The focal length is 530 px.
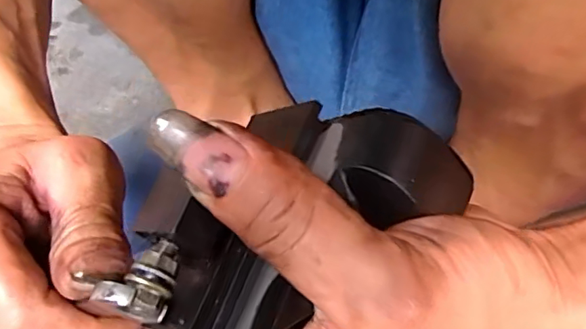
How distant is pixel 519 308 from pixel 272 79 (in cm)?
23.5

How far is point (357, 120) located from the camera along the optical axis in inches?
6.29

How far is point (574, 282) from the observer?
155 mm

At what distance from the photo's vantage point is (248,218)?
0.128 metres

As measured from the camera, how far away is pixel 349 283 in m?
0.124

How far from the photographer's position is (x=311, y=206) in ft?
0.421

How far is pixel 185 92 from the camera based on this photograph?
0.323 meters

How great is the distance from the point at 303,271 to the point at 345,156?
41 mm

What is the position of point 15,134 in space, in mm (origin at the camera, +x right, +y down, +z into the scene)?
(-118, -13, 215)

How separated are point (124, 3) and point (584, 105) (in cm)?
19.6

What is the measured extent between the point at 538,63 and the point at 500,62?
0.011m

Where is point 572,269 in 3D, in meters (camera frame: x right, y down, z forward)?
(0.080, 0.031, 0.160)

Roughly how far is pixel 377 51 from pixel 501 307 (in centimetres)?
15.4

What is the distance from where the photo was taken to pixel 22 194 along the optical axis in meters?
0.165

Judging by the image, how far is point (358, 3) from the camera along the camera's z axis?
0.287 metres

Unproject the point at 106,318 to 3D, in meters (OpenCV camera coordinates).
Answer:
(-0.059, 0.048, 0.156)

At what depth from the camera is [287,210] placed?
0.415 ft
